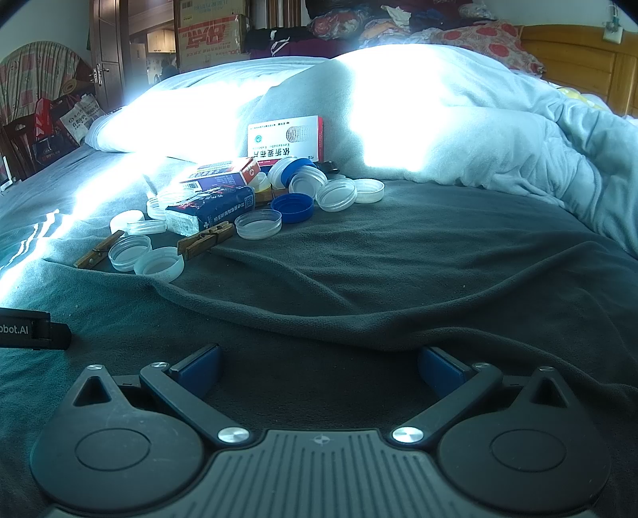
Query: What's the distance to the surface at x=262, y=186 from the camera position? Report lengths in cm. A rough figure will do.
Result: Approximately 30 cm.
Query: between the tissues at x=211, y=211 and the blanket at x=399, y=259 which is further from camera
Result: I'd go with the tissues.
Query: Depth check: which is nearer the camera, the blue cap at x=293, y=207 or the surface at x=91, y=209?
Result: I'd say the blue cap at x=293, y=207.
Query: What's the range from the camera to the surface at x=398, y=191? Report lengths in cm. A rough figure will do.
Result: Close to 31 cm.
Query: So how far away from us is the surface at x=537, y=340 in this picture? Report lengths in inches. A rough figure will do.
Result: Looks like 6 in.
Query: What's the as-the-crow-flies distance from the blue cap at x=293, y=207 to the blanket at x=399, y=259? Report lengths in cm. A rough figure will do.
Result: Around 12 cm, point to point.
